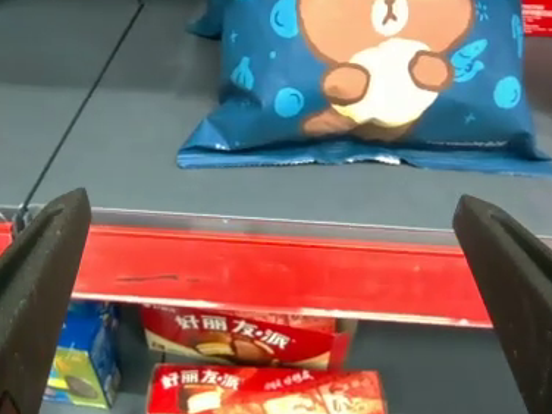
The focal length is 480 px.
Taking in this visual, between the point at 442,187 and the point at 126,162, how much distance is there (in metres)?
0.17

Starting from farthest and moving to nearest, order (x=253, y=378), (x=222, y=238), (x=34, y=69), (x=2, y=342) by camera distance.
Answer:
1. (x=253, y=378)
2. (x=34, y=69)
3. (x=222, y=238)
4. (x=2, y=342)

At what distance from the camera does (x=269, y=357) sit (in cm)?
57.8

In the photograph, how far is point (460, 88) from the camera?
254 mm

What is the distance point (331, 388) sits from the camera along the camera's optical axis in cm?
50.1

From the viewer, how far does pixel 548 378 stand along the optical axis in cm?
8.9

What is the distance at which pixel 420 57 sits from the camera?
10.06 inches

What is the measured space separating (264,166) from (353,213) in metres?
0.06

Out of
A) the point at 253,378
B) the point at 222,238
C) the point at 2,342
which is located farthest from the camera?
the point at 253,378

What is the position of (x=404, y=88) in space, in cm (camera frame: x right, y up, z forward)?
(6.7, 6.2, 26.0)

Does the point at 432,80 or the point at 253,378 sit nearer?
the point at 432,80

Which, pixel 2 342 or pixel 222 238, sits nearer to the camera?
pixel 2 342

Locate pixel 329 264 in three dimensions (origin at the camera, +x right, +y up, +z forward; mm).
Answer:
(27, -29, 241)

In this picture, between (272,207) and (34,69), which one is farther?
(34,69)

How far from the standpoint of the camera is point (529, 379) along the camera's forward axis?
0.311ft

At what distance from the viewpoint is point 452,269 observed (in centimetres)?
23.9

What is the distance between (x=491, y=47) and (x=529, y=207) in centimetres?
8.4

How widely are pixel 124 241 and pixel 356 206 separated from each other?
0.12 m

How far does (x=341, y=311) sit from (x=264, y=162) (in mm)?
91

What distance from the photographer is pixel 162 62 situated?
35.8 cm

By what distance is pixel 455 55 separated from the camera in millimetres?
252

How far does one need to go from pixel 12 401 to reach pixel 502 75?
258mm

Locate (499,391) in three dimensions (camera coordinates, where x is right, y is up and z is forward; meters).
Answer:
(0.281, -0.232, 0.617)
